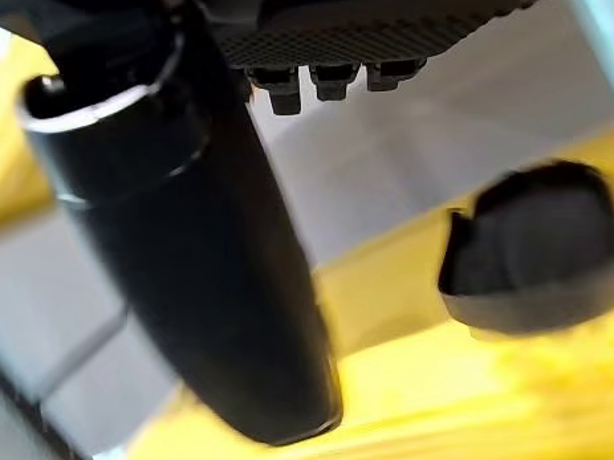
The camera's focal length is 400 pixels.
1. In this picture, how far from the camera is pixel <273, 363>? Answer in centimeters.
7.5 centimeters
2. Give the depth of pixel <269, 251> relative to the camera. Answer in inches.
2.6 inches
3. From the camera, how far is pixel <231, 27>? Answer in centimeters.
6.4 centimeters
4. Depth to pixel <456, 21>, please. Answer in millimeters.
67 millimeters
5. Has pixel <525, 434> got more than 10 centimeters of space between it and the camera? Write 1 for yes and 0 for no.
1
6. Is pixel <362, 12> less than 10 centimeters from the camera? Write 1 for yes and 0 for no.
1
